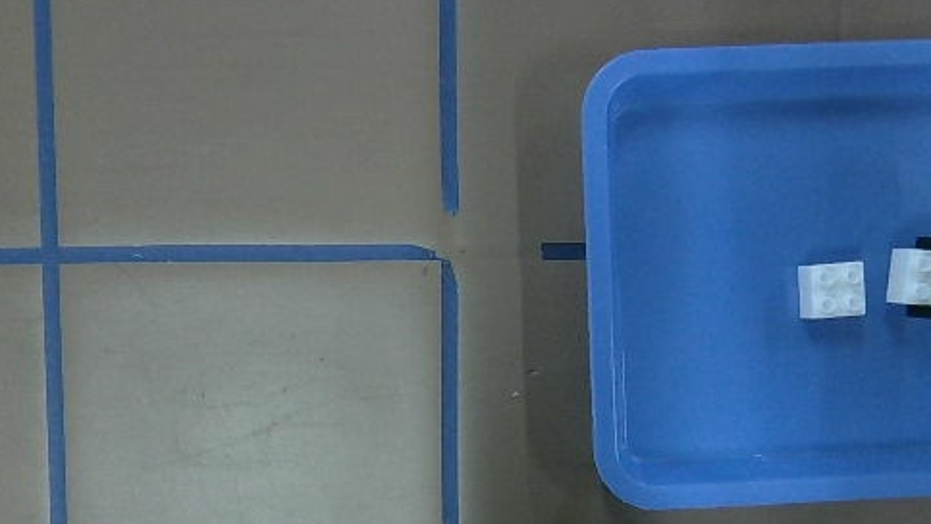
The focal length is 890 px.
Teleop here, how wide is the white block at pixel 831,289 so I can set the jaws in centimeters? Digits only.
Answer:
3.7
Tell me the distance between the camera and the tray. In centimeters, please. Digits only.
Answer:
54.2
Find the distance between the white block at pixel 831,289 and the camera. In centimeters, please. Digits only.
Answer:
52.8
